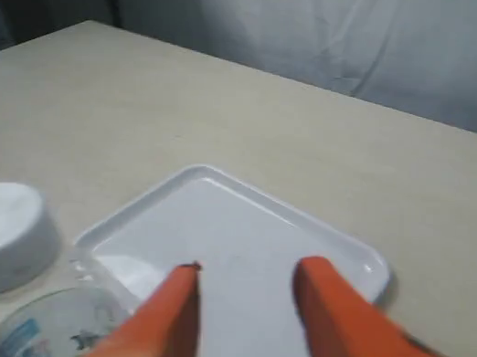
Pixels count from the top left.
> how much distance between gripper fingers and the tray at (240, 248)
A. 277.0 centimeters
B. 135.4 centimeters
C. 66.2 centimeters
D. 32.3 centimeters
D
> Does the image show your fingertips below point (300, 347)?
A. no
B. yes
A
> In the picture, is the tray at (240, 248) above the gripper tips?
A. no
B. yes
B
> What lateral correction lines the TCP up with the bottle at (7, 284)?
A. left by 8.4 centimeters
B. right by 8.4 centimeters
A
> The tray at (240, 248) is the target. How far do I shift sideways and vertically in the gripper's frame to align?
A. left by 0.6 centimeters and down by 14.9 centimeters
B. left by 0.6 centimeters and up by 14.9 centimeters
A
